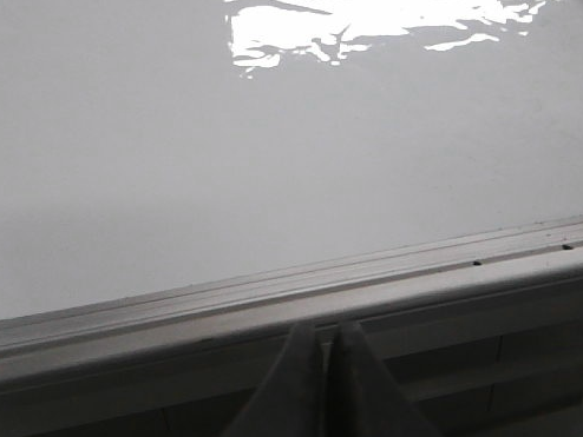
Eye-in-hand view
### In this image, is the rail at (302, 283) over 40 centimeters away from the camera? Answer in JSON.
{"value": false}

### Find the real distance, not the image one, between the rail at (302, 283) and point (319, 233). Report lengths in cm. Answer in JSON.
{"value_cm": 1.7}

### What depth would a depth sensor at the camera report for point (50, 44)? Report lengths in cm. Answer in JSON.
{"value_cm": 19.6}

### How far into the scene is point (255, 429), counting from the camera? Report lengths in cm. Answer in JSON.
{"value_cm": 7.7}

